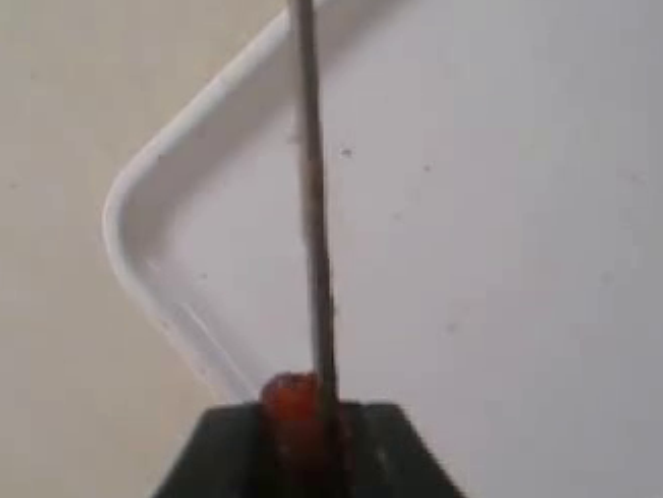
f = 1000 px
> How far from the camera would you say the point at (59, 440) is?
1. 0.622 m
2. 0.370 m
2
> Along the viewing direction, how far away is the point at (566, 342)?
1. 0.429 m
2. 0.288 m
2
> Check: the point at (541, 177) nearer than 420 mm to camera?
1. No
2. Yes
2
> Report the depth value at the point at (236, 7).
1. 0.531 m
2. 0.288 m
2
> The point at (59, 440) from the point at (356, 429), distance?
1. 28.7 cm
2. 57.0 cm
1
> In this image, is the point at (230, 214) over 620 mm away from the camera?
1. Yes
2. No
2
